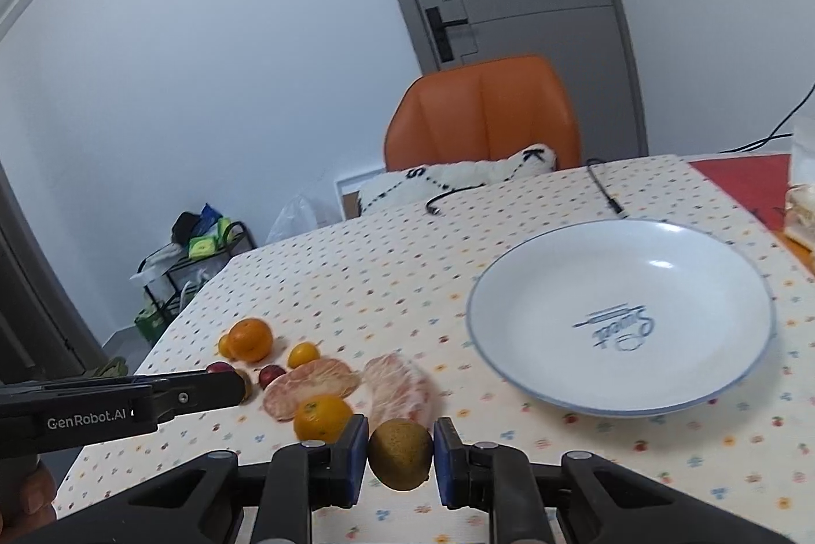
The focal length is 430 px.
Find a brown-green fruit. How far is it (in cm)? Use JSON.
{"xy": [399, 445], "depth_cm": 12.2}
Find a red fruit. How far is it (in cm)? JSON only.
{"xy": [270, 372], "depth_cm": 33.5}
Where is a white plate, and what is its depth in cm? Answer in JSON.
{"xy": [611, 317], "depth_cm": 28.4}
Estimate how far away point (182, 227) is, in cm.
186.3
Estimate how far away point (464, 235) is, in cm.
47.5
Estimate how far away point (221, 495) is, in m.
0.074
